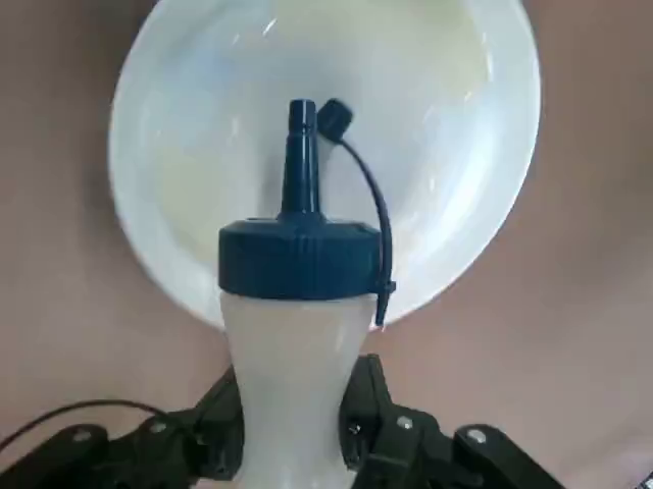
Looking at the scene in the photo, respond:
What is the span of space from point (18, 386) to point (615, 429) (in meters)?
0.642

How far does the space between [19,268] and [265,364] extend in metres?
0.133

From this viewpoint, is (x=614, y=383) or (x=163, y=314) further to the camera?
(x=614, y=383)

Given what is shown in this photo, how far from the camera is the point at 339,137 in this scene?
0.174 metres

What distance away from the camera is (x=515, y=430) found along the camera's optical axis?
1.375 ft

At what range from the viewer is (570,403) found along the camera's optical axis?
426 mm

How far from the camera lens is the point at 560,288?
0.982 feet

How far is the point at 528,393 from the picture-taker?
1.247 ft

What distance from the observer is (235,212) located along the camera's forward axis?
17.9cm

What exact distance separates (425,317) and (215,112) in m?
0.188

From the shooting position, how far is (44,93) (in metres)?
0.137

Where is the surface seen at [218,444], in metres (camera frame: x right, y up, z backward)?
(-0.030, -0.054, -0.107)

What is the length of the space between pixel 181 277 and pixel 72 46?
3.70 inches

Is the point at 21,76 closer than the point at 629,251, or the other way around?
the point at 21,76

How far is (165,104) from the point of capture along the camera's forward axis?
142mm

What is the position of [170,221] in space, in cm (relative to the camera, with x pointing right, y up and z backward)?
(-6.6, 1.1, -16.4)

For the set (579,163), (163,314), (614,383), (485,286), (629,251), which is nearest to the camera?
(163,314)
